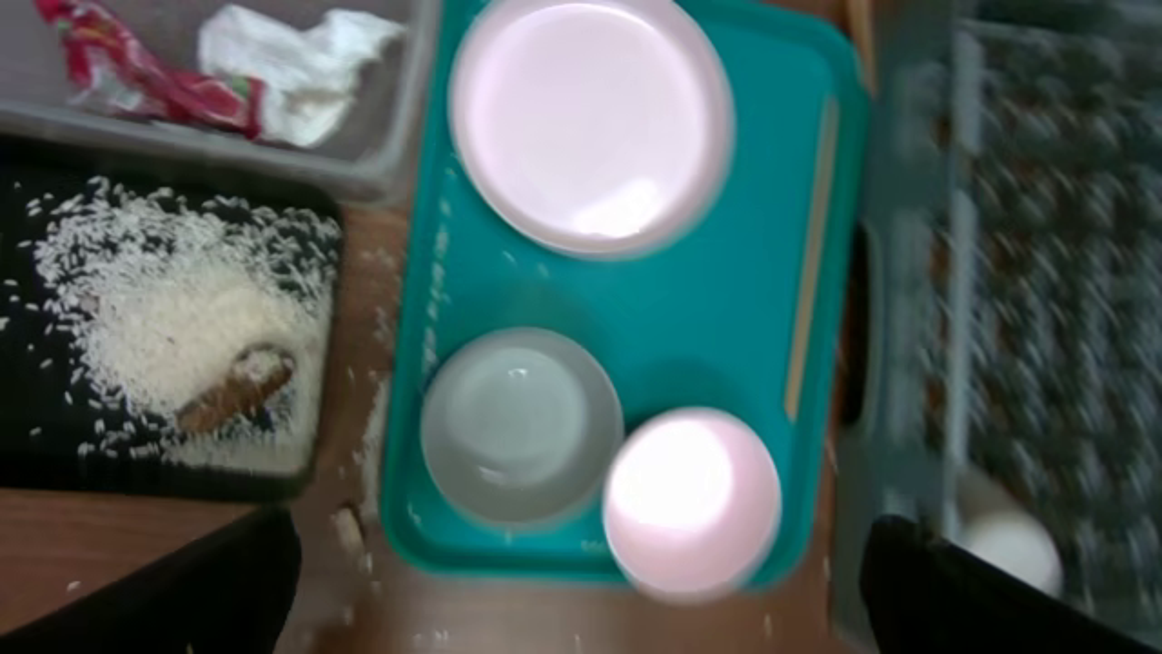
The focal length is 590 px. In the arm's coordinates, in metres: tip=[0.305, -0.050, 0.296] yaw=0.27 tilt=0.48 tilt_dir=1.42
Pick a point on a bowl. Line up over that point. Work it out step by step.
Bowl: at (521, 433)
Spot straight below the gripper: (485, 370)
Gap right in the picture ≈ 0.024 m
Gap up in the picture ≈ -0.043 m
Picture right, in the arm's axes = (cos(yaw), sin(yaw)) = (cos(0.27), sin(0.27)) = (0.964, 0.267)
Picture up, in the arm's axes = (-sin(yaw), cos(yaw)) = (-0.267, 0.964)
Move = gap right · picture right + gap up · picture up = 0.024 · (0.964, 0.267) + (-0.043) · (-0.267, 0.964) = (0.035, -0.035) m
Goal = tip + move = (0.305, -0.050) + (0.035, -0.035) = (0.340, -0.085) m
Distance to move = √(0.035² + (-0.035)²) = 0.049 m
Lined up already (within 0.02 m)? 0.049 ≥ 0.02, so no
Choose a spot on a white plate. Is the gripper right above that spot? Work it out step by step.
White plate: at (594, 106)
Spot straight below the gripper: (485, 370)
Gap right in the picture ≈ 0.071 m
Gap up in the picture ≈ 0.178 m
Picture right, in the arm's axes = (cos(yaw), sin(yaw)) = (cos(0.27), sin(0.27)) = (0.964, 0.267)
Picture up, in the arm's axes = (-sin(yaw), cos(yaw)) = (-0.267, 0.964)
Move = gap right · picture right + gap up · picture up = 0.071 · (0.964, 0.267) + 0.178 · (-0.267, 0.964) = (0.021, 0.191) m
Goal = tip + move = (0.305, -0.050) + (0.021, 0.191) = (0.326, 0.141) m
Distance to move = √(0.021² + 0.191²) = 0.192 m
Lined up (within 0.02 m)? 0.192 ≥ 0.02, so no
